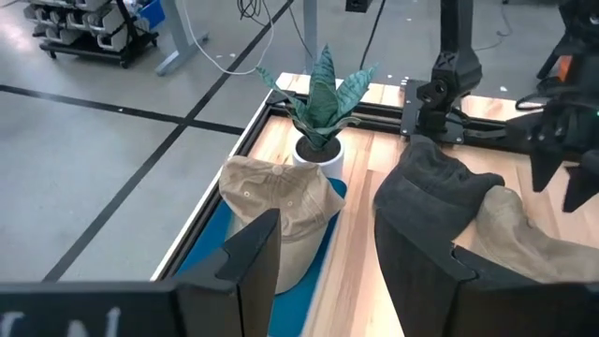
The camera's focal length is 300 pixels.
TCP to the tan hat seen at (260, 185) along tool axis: 32.7 centimeters
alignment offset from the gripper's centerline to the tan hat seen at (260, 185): Left by 7.4 centimeters, down by 12.1 centimeters
